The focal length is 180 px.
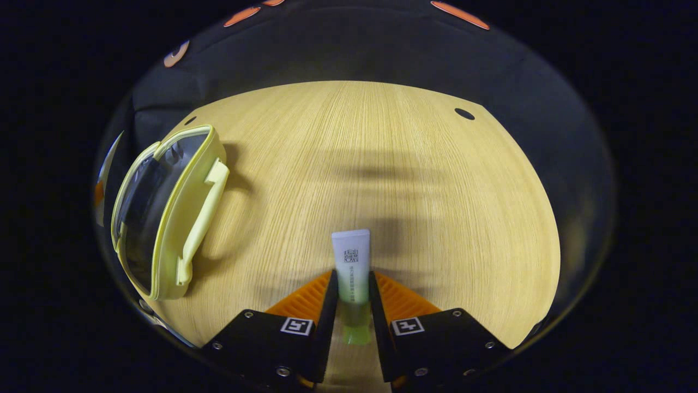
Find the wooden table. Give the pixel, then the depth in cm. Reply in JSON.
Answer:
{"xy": [381, 164], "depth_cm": 21.1}

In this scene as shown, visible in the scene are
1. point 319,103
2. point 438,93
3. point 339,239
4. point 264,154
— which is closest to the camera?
point 339,239

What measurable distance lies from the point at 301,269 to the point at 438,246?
138mm

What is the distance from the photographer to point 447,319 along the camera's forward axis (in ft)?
0.197

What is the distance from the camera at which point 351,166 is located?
0.210m

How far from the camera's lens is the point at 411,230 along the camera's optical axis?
0.167m

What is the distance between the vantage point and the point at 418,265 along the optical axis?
0.490 feet

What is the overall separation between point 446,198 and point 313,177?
161 mm

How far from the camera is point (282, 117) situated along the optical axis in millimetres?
278

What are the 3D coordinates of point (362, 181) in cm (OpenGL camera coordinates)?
(1.3, 2.7, -19.8)

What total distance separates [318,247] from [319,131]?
0.196m

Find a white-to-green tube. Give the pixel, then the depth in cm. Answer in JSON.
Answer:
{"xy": [351, 267], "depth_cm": 13.2}

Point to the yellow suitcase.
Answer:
(180, 218)

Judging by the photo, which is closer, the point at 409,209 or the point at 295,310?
the point at 295,310

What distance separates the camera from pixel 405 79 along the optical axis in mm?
337

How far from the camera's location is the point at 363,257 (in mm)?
134

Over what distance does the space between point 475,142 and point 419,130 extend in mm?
119

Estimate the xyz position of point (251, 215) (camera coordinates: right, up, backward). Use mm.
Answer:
(-113, -18, -177)

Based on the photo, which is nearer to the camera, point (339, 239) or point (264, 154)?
point (339, 239)

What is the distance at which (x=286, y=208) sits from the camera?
181 millimetres
